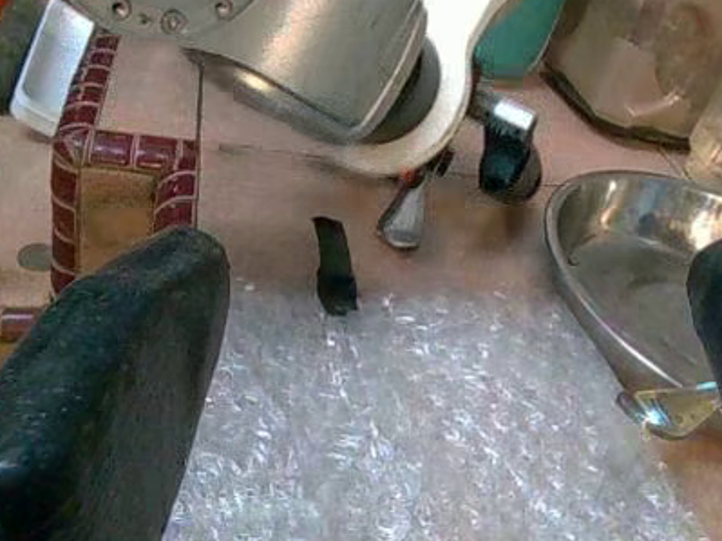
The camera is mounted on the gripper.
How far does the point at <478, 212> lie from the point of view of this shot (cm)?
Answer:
33 centimeters.
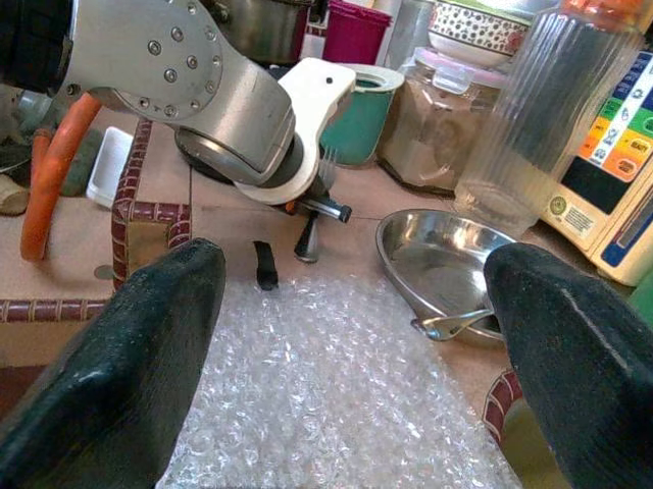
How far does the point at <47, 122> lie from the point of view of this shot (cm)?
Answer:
52 centimeters.
